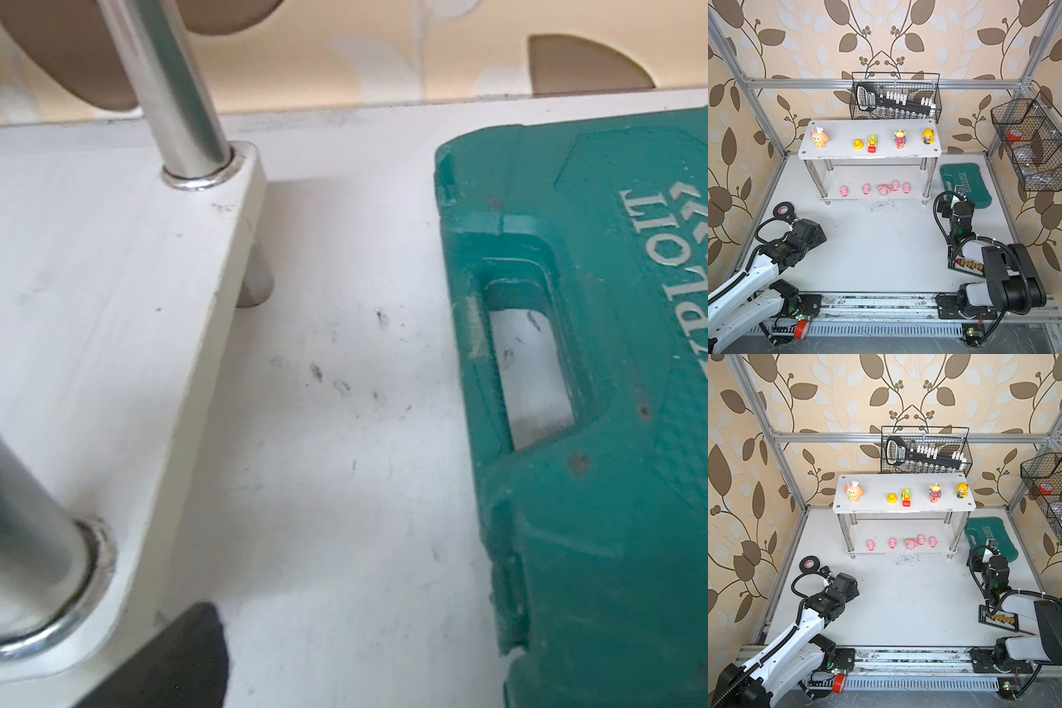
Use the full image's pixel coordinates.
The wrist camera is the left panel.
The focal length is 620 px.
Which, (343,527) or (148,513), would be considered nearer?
(148,513)

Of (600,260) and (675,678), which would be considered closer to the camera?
(675,678)

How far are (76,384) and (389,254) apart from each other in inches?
6.30

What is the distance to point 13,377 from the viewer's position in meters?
0.221

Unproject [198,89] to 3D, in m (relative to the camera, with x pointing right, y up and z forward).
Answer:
(-0.055, 0.094, 0.250)

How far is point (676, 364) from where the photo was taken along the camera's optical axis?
18.0 cm

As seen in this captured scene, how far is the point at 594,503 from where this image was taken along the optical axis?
16.1 centimetres

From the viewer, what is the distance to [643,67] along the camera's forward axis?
402 millimetres

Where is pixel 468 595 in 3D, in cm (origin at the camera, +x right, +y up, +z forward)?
(4.0, -7.6, 21.4)

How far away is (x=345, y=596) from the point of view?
22.7cm

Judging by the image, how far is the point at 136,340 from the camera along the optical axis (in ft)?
0.719

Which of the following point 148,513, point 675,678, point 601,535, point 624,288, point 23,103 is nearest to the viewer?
point 675,678

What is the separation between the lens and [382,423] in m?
0.266

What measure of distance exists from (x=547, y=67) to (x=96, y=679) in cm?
40.6

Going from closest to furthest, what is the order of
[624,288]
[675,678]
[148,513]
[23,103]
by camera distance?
1. [675,678]
2. [148,513]
3. [624,288]
4. [23,103]

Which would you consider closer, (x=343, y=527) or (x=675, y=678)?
(x=675, y=678)

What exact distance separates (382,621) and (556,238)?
5.56 inches

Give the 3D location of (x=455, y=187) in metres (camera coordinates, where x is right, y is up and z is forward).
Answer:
(0.045, 0.068, 0.265)

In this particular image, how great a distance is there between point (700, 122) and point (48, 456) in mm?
279

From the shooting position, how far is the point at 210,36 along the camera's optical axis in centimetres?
43.3

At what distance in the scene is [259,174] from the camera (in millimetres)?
279

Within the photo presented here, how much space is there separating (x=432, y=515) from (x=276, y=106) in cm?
32.6

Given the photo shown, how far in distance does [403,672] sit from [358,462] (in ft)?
0.243
